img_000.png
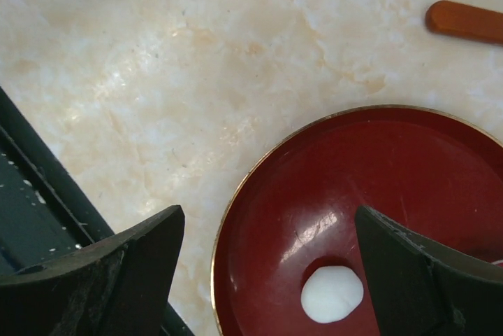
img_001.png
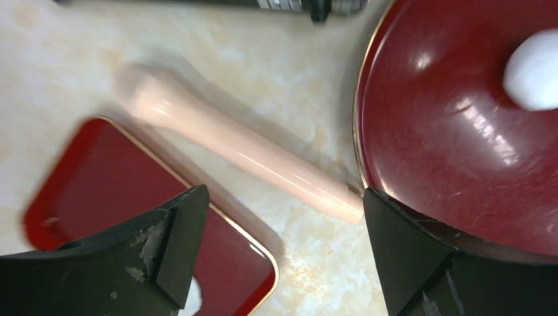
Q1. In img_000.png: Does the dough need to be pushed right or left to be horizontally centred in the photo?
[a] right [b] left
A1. b

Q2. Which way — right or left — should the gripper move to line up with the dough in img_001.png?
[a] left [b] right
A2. b

